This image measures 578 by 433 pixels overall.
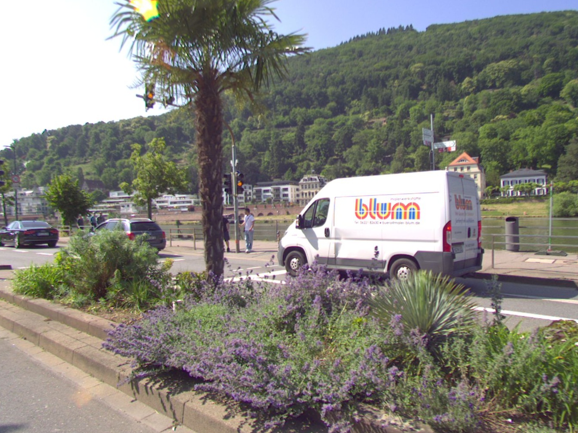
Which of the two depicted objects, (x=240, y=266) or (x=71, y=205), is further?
(x=71, y=205)

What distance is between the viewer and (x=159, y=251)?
250 inches

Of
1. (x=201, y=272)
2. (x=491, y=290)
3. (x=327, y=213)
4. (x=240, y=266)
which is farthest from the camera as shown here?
(x=240, y=266)

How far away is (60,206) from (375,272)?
3094 centimetres

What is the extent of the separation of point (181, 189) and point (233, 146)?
9.68m

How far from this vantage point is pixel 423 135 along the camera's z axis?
14.9 meters

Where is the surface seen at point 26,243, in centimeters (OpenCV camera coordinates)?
(-1360, 134, 2268)

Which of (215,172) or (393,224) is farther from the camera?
(393,224)

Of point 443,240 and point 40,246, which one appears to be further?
point 40,246

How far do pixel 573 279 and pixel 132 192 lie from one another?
23.1m

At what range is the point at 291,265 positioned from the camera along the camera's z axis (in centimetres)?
1078

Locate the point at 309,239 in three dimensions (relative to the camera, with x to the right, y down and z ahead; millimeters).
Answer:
(506, 540, 10432)

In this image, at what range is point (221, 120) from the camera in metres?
4.98

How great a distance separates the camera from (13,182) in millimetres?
34883

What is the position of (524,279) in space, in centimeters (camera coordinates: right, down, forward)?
(542, 143, 970)

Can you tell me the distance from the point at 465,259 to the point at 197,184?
626cm

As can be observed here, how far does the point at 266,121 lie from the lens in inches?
194

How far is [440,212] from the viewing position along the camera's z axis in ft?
27.2

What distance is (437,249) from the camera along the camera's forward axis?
830 centimetres

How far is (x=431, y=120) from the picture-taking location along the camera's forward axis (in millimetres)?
15417

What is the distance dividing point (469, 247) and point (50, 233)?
22061mm

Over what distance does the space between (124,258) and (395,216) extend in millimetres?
5364

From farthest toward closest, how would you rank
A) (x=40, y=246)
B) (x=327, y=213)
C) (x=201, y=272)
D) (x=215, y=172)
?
(x=40, y=246), (x=201, y=272), (x=327, y=213), (x=215, y=172)
